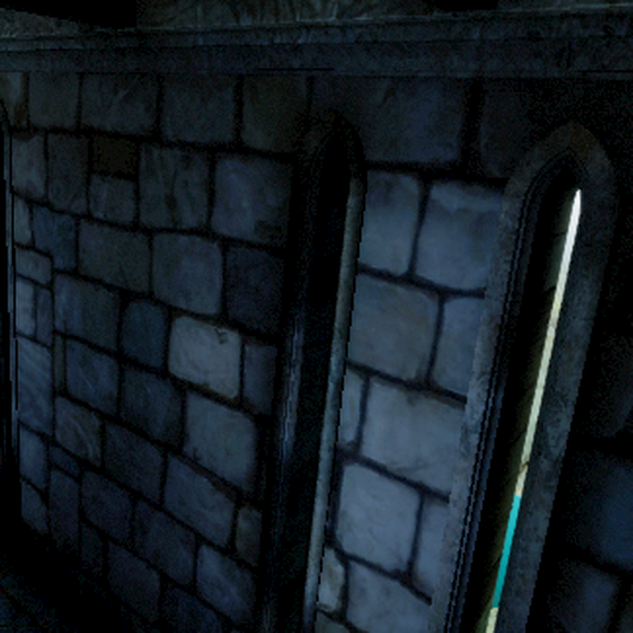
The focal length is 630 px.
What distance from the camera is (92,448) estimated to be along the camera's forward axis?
4271 mm

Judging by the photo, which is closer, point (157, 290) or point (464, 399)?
point (464, 399)

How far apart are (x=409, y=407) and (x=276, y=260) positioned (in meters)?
0.94

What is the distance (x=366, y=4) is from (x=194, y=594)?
3.47m

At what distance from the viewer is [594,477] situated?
2.50 metres

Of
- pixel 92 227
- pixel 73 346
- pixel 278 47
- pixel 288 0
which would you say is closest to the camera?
pixel 288 0

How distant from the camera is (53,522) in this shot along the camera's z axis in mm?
4753

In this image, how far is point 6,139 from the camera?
163 inches

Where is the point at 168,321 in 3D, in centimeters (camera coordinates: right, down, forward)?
(-88, 2, 362)

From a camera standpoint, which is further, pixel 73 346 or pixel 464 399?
pixel 73 346

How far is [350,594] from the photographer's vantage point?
128 inches

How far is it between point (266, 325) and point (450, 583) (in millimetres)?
1435

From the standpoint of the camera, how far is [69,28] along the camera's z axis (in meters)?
3.38

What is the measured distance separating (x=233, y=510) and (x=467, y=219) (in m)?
2.14

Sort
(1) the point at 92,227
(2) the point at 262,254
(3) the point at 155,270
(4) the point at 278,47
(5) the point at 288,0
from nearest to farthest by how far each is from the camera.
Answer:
(5) the point at 288,0, (4) the point at 278,47, (2) the point at 262,254, (3) the point at 155,270, (1) the point at 92,227

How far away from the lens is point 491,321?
2.56m

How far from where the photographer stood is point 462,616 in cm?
297

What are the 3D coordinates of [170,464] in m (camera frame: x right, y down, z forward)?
(-0.92, 0.91, 3.84)

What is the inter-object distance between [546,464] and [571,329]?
546 millimetres

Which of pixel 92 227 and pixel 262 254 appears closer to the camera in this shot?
pixel 262 254

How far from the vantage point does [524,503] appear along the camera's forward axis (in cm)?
270

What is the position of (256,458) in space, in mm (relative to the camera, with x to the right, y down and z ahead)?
(-340, 765, 3429)

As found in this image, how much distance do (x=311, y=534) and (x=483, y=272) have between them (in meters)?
1.64
